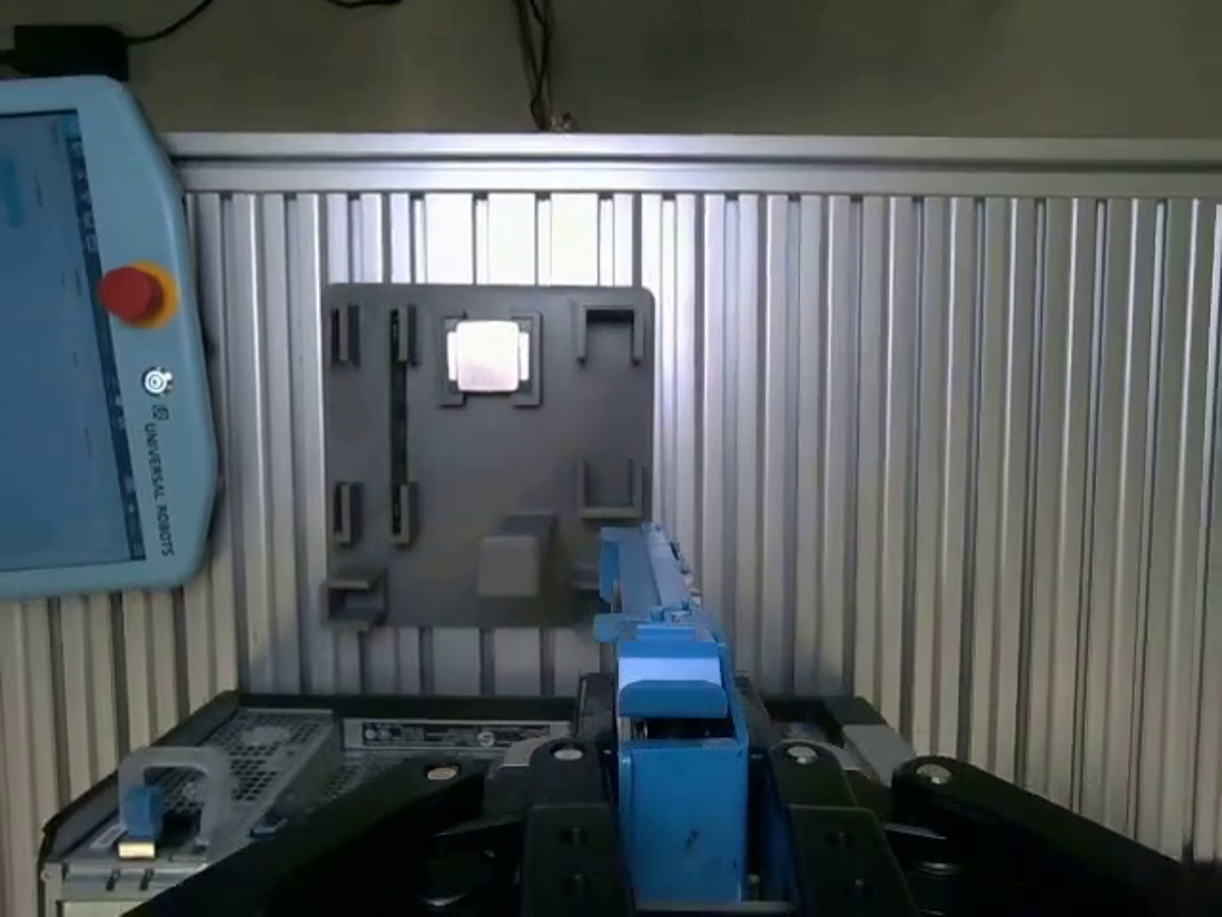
<question>I'd like to know the width of the grey holder plate.</question>
<answer>Somewhere near 205 millimetres.</answer>
<question>Next: the disk or the silver chip, which is closer to the camera?</question>
<answer>That would be the disk.</answer>
